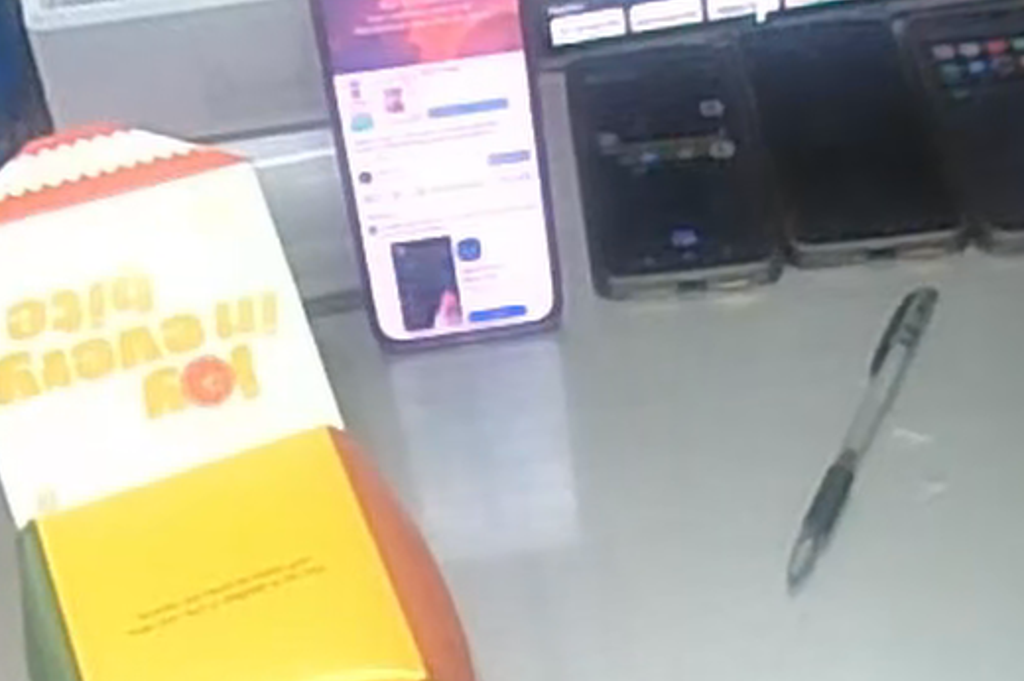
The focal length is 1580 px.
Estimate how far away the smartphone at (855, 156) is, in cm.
70.9
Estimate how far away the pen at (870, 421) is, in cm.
57.8
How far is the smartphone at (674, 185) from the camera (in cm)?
70.6
